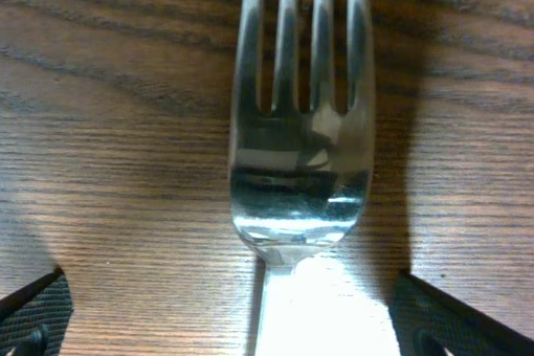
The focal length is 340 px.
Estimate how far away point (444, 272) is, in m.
0.09
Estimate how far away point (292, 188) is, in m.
0.06
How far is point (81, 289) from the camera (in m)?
0.10
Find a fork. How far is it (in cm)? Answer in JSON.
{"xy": [299, 151], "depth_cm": 6.3}
